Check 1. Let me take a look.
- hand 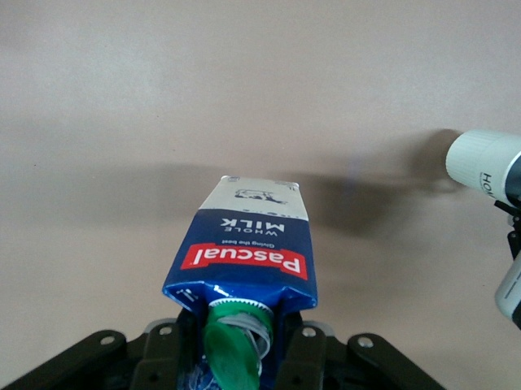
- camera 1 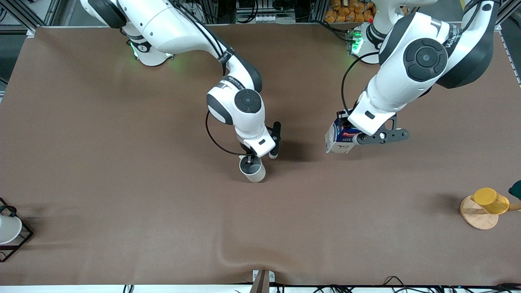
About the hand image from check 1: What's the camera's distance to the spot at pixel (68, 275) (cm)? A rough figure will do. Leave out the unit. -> 52
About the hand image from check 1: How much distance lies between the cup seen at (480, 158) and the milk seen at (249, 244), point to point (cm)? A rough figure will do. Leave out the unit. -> 34
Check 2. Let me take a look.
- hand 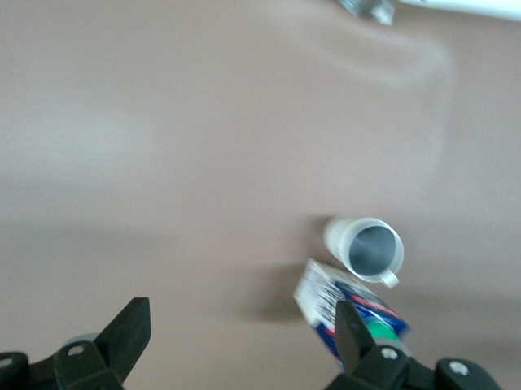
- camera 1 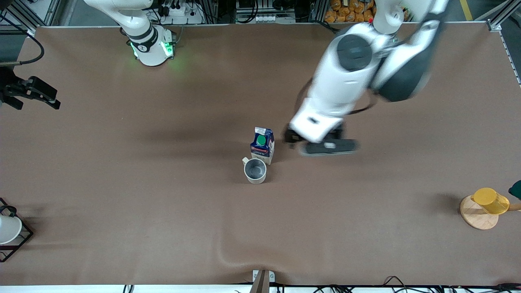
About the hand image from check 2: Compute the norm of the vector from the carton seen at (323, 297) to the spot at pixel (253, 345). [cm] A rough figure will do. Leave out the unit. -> 19
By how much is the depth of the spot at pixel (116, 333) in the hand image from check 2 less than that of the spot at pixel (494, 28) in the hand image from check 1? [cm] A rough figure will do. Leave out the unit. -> 31
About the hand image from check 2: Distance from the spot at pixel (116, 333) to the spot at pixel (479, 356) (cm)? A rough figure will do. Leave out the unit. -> 65
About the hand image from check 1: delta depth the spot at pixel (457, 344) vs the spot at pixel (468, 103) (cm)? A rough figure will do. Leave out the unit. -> 11
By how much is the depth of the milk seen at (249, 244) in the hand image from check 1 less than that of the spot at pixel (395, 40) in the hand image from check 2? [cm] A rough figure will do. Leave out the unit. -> 35
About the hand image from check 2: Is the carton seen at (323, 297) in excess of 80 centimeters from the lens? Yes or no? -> No.
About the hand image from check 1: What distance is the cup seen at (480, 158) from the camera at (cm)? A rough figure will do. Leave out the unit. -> 36
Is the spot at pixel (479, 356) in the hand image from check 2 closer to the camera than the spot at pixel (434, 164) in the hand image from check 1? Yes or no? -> No.
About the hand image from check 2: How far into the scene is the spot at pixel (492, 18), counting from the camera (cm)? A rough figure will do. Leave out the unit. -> 52
